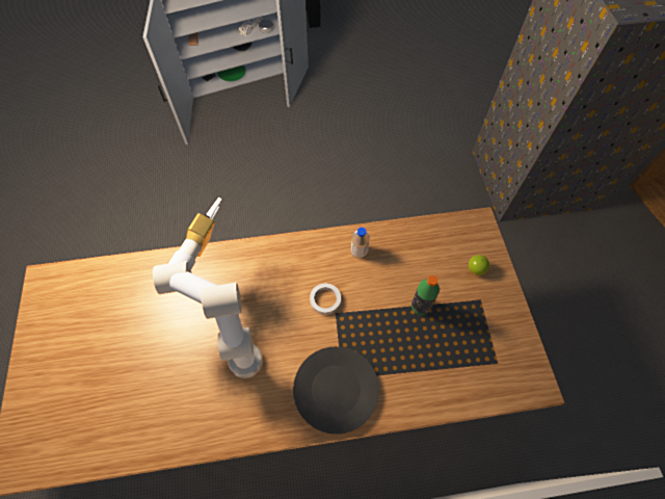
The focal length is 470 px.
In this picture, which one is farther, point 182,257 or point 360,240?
point 360,240

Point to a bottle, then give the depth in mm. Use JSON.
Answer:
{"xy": [360, 243], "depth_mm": 1559}

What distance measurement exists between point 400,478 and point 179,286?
4.112ft

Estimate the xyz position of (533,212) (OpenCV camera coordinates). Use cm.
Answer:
(104.6, -19.2, 243.3)

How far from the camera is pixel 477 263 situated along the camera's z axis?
157.6cm

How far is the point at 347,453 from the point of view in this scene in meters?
1.926

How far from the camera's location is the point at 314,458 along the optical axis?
1916mm

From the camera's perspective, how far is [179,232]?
2.428 metres

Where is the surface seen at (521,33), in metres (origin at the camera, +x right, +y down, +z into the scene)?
(0.812, -0.928, 2.013)

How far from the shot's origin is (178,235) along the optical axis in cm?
241.9

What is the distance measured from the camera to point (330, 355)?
1470mm

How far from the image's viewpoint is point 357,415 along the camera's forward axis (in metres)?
1.386

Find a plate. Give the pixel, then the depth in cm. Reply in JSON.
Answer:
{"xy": [336, 390], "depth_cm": 142.8}

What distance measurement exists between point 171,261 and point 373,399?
27.98 inches

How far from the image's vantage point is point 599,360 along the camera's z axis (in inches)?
83.44

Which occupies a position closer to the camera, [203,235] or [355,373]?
[203,235]

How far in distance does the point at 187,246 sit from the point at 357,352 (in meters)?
0.608

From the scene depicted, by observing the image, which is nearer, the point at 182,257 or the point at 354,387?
the point at 182,257

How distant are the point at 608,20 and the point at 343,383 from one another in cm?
142.0
